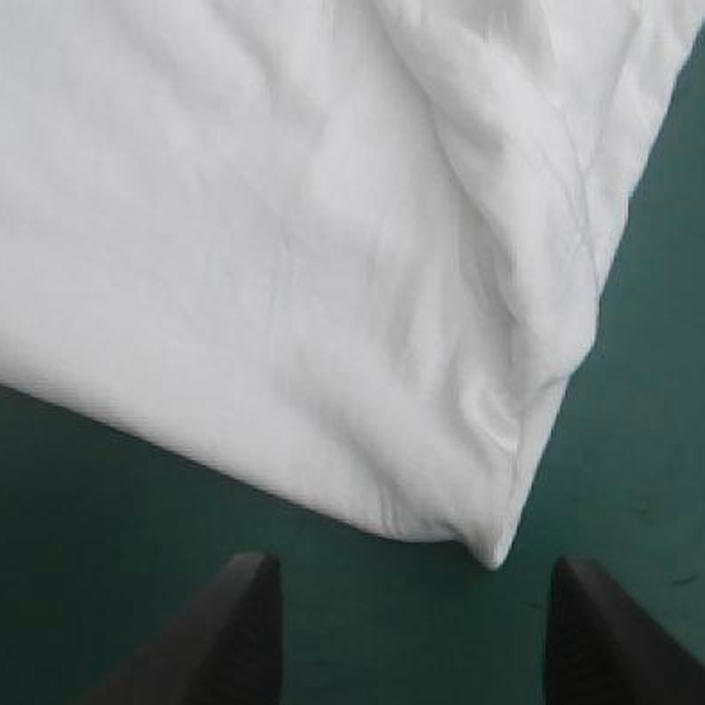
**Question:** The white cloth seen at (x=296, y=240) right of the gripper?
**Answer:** No

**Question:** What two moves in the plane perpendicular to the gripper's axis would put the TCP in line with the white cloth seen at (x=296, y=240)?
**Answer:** Left 3.5 centimeters and up 2.0 centimeters

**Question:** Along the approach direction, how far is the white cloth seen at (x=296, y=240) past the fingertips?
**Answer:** 16.5 centimeters

